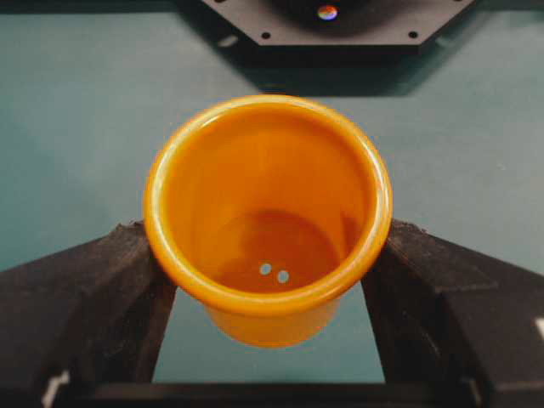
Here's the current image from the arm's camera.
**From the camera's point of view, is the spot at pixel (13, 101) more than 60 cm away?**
nope

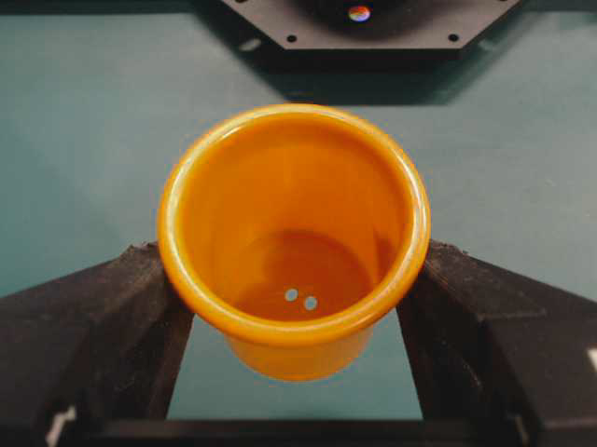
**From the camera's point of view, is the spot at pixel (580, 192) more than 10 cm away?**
yep

